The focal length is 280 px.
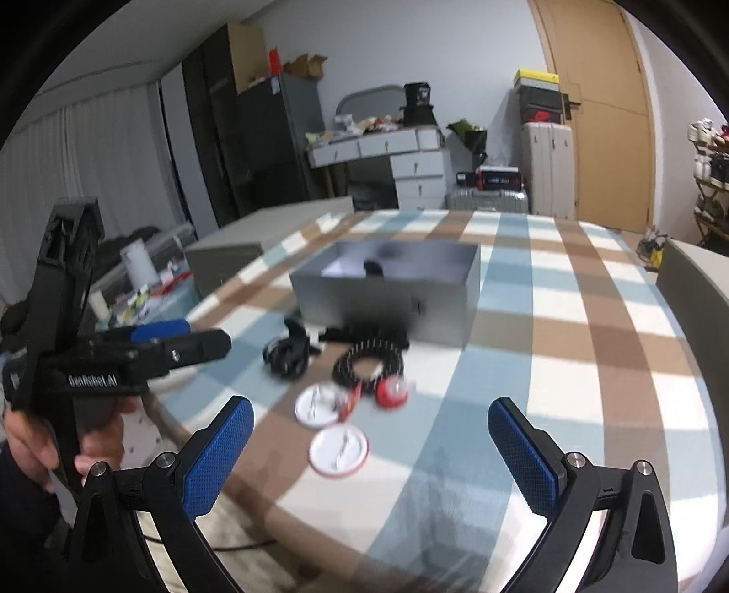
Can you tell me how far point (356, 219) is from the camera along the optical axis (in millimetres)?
718

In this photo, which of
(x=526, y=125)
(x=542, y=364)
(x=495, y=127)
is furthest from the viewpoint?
(x=495, y=127)

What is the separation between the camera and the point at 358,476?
15.1 centimetres

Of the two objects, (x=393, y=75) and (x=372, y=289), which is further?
(x=393, y=75)

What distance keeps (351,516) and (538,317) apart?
0.248 meters

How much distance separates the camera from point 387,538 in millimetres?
111

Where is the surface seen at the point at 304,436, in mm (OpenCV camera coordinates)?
(-44, 101, 185)

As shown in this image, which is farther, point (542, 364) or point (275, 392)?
point (275, 392)

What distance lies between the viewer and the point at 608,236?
403 mm

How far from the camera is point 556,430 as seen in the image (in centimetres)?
14.3

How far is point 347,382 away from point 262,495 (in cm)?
11.1

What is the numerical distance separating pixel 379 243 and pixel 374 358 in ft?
0.477

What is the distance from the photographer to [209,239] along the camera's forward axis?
751 mm

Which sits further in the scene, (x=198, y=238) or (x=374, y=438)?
(x=198, y=238)

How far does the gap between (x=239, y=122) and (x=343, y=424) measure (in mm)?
2658

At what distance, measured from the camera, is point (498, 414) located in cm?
9.3

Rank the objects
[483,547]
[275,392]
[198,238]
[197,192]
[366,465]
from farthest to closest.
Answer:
[198,238], [197,192], [275,392], [366,465], [483,547]

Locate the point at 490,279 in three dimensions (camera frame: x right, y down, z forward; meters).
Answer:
(0.159, -0.024, 0.334)

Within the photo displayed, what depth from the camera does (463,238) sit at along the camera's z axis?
47.4 centimetres

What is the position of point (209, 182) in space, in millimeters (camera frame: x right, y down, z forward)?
(-1608, -1210, 2452)

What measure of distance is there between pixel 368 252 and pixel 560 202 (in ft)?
5.226

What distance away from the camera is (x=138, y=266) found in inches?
37.26

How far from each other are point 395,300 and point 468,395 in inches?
3.98
